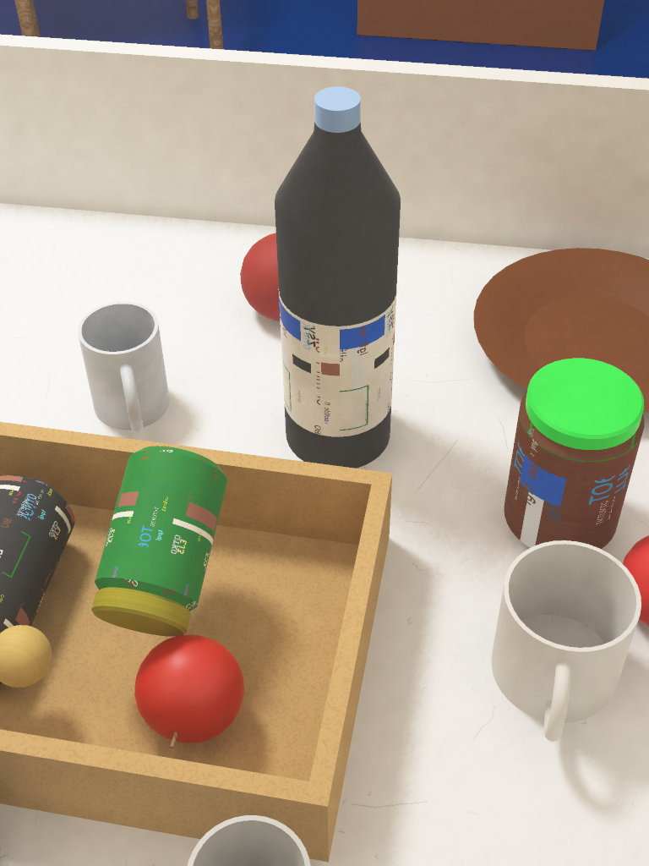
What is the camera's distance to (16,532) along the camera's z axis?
31.70 inches

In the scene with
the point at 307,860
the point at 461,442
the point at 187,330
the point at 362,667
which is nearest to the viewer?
the point at 307,860

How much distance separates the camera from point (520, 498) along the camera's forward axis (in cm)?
85.4

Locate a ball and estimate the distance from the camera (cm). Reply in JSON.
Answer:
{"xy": [24, 655], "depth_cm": 73.3}

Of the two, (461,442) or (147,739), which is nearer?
(147,739)

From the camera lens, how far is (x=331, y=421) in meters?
0.899

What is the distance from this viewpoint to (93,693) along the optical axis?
0.796m

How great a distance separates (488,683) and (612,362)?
1.155 ft

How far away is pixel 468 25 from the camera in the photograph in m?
2.657

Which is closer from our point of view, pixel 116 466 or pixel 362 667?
pixel 362 667

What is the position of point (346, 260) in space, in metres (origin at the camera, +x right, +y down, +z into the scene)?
(0.015, -0.117, 0.787)

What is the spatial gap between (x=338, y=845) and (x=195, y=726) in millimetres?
116

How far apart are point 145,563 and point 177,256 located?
48.2 centimetres

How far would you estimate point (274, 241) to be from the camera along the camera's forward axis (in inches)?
40.54

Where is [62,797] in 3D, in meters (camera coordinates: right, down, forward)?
(-0.163, 0.227, 0.719)

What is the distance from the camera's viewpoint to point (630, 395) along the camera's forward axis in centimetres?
80.6

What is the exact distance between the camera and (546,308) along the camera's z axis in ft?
3.520

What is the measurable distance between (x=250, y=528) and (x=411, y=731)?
20.8cm
